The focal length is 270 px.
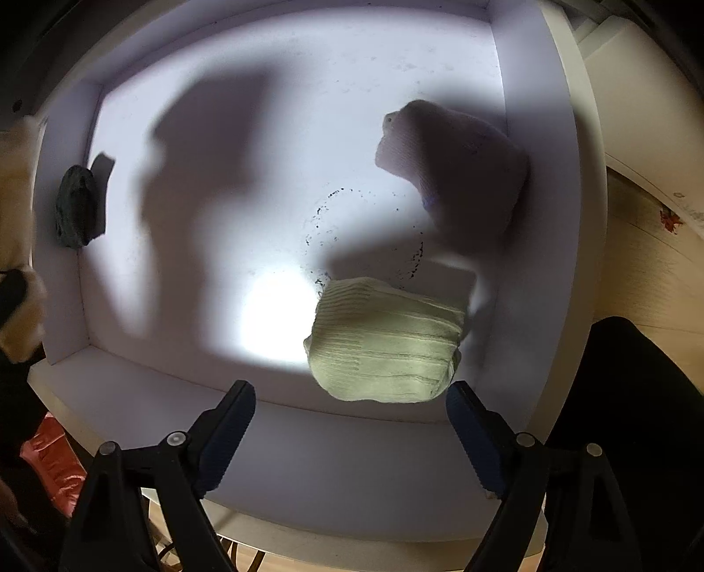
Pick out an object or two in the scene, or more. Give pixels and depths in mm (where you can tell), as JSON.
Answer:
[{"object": "pale green sock", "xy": [387, 343]}, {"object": "white sock", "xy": [457, 171], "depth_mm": 129}, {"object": "black sock", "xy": [79, 207]}]

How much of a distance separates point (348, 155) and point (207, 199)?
115 millimetres

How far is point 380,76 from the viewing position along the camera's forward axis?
14.6 centimetres

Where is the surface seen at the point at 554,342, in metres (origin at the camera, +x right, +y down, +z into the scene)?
(0.099, 0.017, 0.104)

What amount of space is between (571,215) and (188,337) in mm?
286

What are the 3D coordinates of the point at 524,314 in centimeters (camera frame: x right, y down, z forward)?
(10.5, 0.5, 14.0)

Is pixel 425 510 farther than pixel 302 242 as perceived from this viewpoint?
No

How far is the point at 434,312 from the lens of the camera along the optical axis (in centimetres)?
14.5

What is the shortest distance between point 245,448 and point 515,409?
0.610 feet

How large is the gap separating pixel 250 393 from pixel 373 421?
0.444 feet

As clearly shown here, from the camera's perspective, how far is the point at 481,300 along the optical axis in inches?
7.21

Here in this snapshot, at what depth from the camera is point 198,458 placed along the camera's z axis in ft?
0.213

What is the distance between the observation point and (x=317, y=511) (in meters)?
0.128

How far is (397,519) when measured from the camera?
0.404ft

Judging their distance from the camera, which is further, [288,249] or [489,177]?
[288,249]

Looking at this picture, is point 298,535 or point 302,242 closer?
point 298,535

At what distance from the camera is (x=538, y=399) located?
0.110m

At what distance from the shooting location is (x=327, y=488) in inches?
5.77
